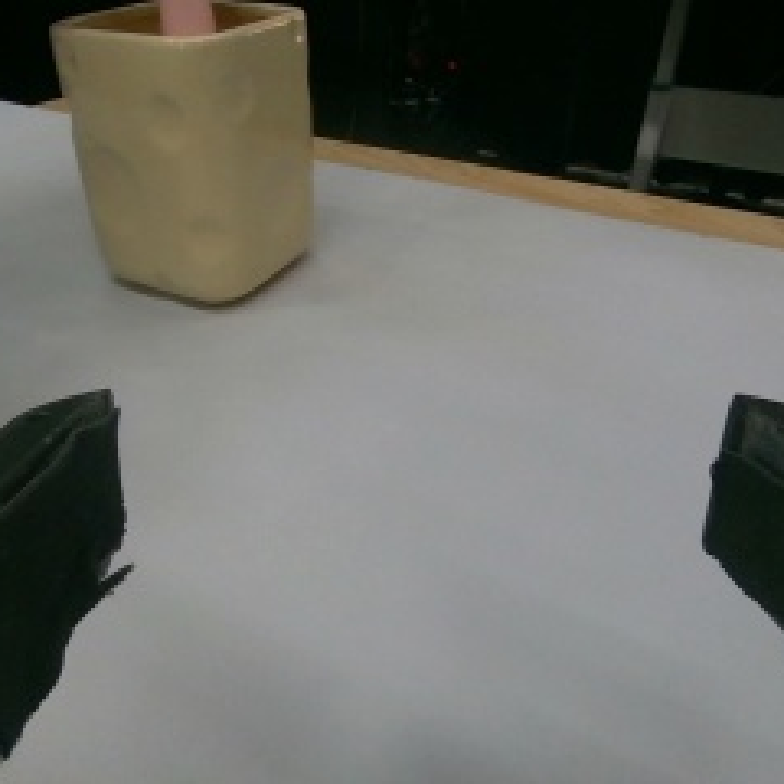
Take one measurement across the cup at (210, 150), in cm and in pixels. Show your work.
True span ≈ 9.9 cm
Edge pixels: (77, 158), (312, 144)
Apparent span = √((312 − 77)² + (158 − 144)²) = 235 px
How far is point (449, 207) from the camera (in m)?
0.404
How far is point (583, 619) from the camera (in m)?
0.183
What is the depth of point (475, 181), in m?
0.483
